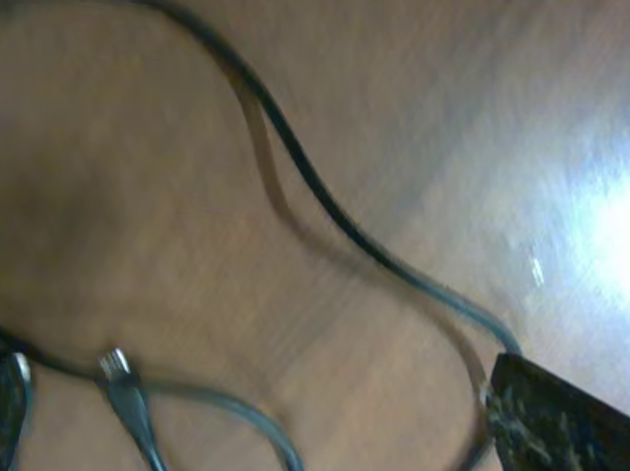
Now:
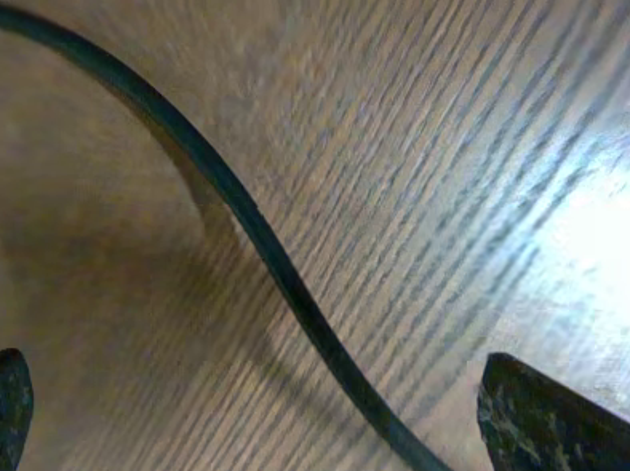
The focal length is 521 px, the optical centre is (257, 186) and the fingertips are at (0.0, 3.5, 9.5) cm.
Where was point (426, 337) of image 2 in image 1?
[387, 186]
